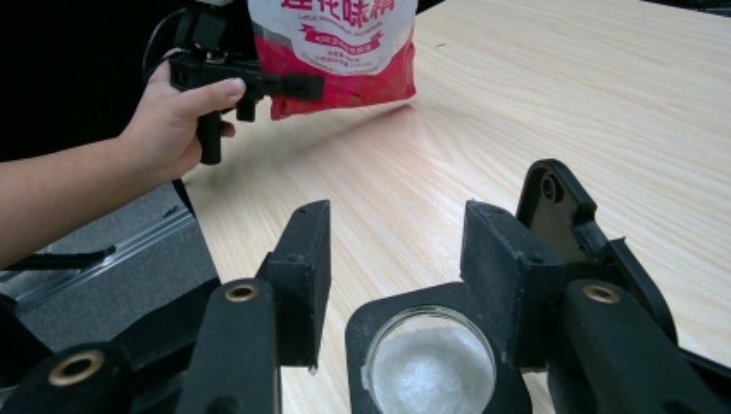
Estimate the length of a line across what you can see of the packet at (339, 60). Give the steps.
True size ≈ 15.0 cm
Endpoints: (259, 60), (412, 60)
Apparent size = 412 - 259 = 153 px
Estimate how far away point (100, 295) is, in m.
1.20
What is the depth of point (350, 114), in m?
0.45
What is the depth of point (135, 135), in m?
0.33
